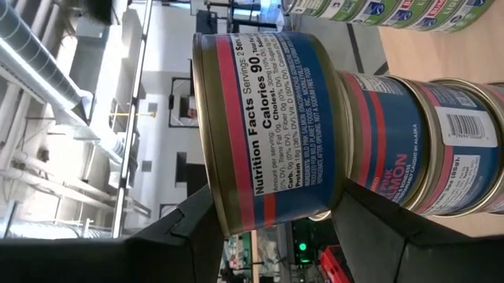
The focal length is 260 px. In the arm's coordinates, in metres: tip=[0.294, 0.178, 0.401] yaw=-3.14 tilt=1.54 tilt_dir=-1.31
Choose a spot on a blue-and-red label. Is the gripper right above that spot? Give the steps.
Blue-and-red label: at (389, 114)
Going straight down, the gripper lands at: (400, 199)
Offset right in the image ≈ 0.032 m (as if seen from straight overhead; perspective puts the point's pixel left of the landing spot)
Offset up in the image ≈ 0.019 m
Image right, in the arm's axes = (cos(yaw), sin(yaw)) = (cos(-3.14), sin(-3.14)) = (-1.000, -0.002)
Image up, in the arm's axes = (-sin(yaw), cos(yaw)) = (0.002, -1.000)
Move = offset right × image right + offset up × image up = 0.032 × (-1.000, -0.002) + 0.019 × (0.002, -1.000) = (-0.032, -0.019) m
New position = tip + move = (0.294, 0.178) + (-0.032, -0.019) = (0.262, 0.159) m
Length of the move = √((-0.032)² + (-0.019)²) = 0.037 m
Lined up (within 0.02 m)? 0.037 ≥ 0.02, so no
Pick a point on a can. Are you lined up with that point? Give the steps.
Can: at (465, 166)
Going straight down, the gripper lands at: (400, 199)
Offset right in the image ≈ 0.014 m
Offset up in the image ≈ 0.011 m
Image right, in the arm's axes = (cos(yaw), sin(yaw)) = (cos(-3.14), sin(-3.14)) = (-1.000, -0.002)
Image up, in the arm's axes = (-sin(yaw), cos(yaw)) = (0.002, -1.000)
Move = offset right × image right + offset up × image up = 0.014 × (-1.000, -0.002) + 0.011 × (0.002, -1.000) = (-0.014, -0.011) m
New position = tip + move = (0.294, 0.178) + (-0.014, -0.011) = (0.280, 0.167) m
Length of the move = √((-0.014)² + (-0.011)²) = 0.018 m
Lined up (within 0.02 m)? 0.018 < 0.02, so yes
